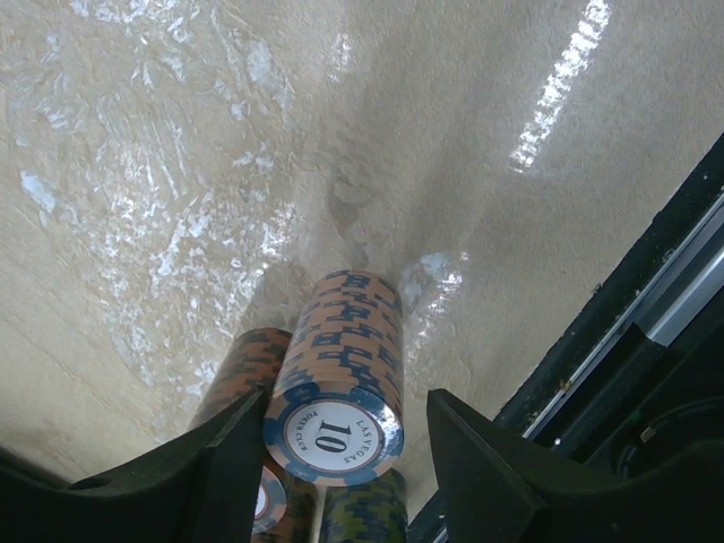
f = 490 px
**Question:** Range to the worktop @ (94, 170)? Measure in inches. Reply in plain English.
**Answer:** Along the camera's viewing axis, the worktop @ (94, 170) is 6.9 in out.

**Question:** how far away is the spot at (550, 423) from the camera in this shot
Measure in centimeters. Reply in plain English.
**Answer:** The distance between the lens and the spot at (550, 423) is 22.2 cm.

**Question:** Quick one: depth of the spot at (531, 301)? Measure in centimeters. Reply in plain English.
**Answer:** The spot at (531, 301) lies at roughly 19.1 cm from the camera.

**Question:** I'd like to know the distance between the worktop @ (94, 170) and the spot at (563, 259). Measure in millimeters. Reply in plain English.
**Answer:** A straight line from the worktop @ (94, 170) to the spot at (563, 259) would be 174 mm long.

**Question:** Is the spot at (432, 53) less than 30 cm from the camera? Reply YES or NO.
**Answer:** YES.

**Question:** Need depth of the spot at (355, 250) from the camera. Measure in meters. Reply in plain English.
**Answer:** In this image, the depth of the spot at (355, 250) is roughly 0.184 m.

